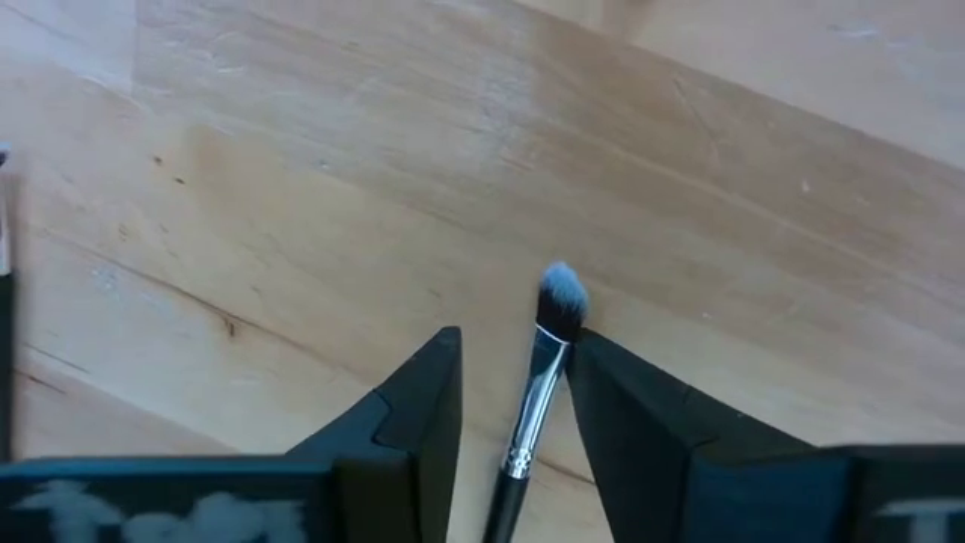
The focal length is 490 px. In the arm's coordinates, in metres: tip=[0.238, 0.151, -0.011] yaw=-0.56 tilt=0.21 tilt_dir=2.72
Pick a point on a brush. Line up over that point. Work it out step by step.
Brush: pixel (564, 300)
Where the gripper would land: (529, 338)
Error right in the picture ≈ 0.008 m
Error up in the picture ≈ 0.011 m
Picture right, in the arm's axes = (cos(yaw), sin(yaw)) = (cos(-0.56), sin(-0.56)) = (0.847, -0.531)
Picture up, in the arm's axes = (-sin(yaw), cos(yaw)) = (0.531, 0.847)
Move = error right × picture right + error up × picture up = 0.008 × (0.847, -0.531) + 0.011 × (0.531, 0.847) = (0.013, 0.005) m
New position = tip + move = (0.238, 0.151) + (0.013, 0.005) = (0.251, 0.156) m
Distance to move = √(0.013² + 0.005²) = 0.014 m
Lined up to begin with (within 0.02 m)? 0.014 < 0.02, so yes
